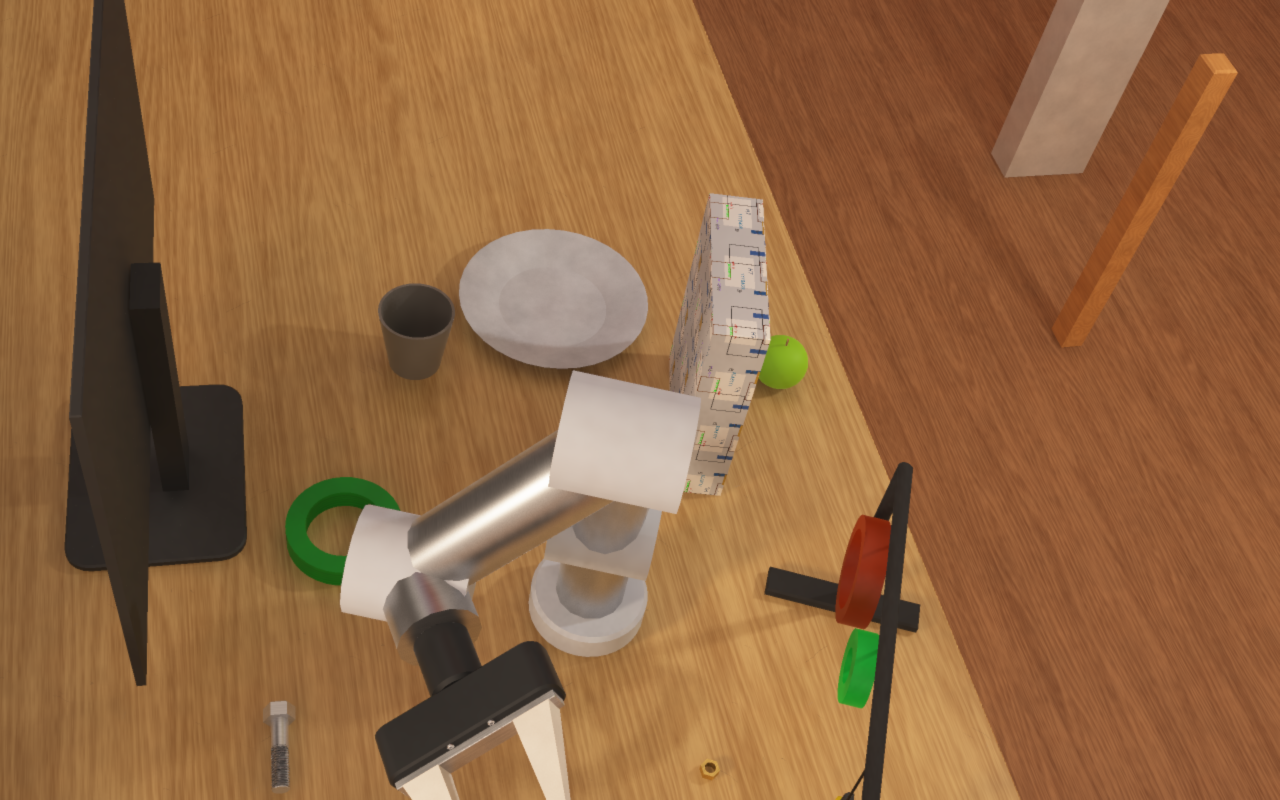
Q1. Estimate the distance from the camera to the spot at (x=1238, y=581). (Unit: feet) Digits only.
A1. 8.0

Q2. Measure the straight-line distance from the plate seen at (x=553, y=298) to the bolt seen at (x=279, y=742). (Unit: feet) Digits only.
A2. 2.1

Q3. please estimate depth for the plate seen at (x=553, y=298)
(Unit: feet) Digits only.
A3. 5.6

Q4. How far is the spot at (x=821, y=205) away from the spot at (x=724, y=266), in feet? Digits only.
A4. 5.0

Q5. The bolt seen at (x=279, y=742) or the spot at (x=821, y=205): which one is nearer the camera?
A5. bolt seen at (x=279, y=742)

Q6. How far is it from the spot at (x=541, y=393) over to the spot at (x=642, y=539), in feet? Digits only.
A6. 1.2

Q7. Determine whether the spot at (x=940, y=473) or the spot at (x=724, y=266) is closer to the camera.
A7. spot at (x=724, y=266)

